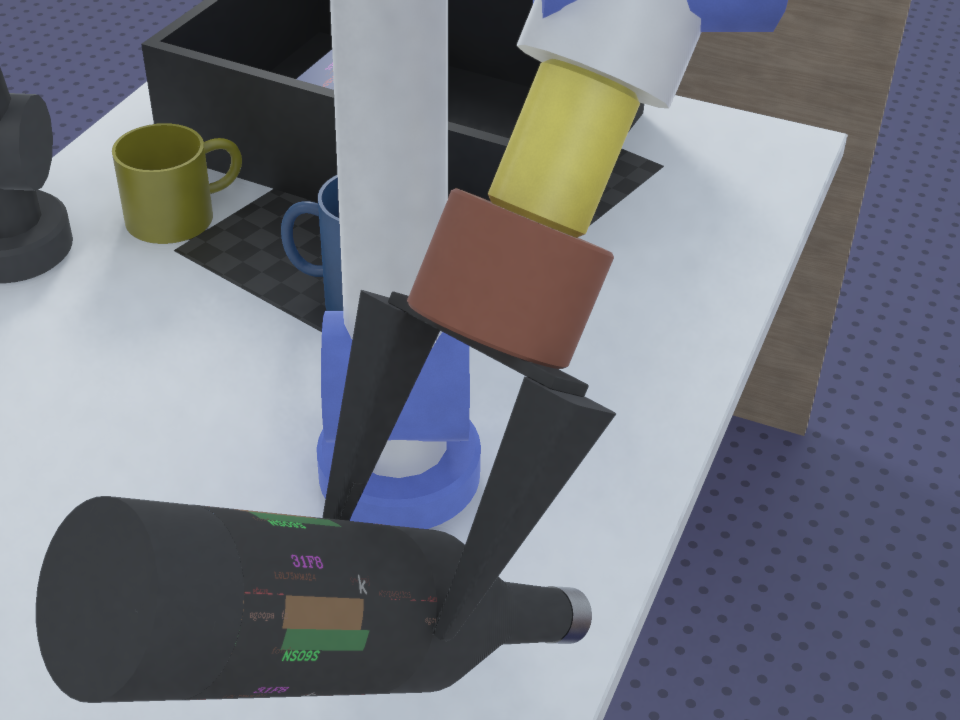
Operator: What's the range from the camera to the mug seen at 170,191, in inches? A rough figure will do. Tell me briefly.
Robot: Approximately 48 in.
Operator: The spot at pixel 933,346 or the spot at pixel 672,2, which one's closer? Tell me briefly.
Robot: The spot at pixel 672,2 is in front.
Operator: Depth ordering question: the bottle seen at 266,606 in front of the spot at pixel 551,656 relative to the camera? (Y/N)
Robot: Y.
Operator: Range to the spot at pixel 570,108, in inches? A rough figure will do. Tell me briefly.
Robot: Close to 23 in.
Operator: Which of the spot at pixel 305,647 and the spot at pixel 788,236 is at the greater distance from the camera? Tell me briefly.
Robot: I think the spot at pixel 788,236.
